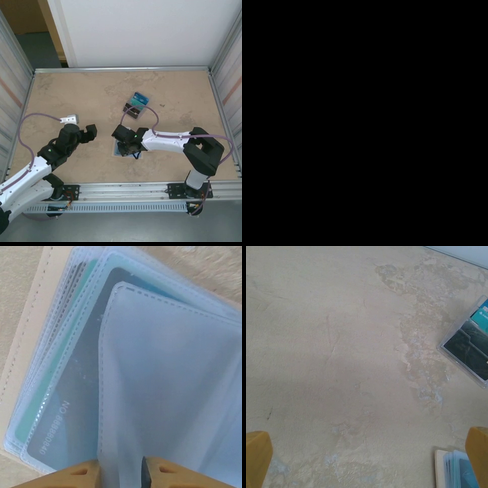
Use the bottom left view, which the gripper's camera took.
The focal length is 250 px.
For this image, determine the depth of the card holder at pixel (24, 360). Report lengths in centimeters.
approximately 11.7 cm
Is the credit cards at pixel (75, 395) at less than 5 cm from the camera? Reply YES or NO.
NO
What's the depth to the spot at (2, 401), in centimeters?
approximately 12.2 cm
camera to the spot at (191, 253) distance pls
Report lengths in centimeters.
approximately 9.9 cm
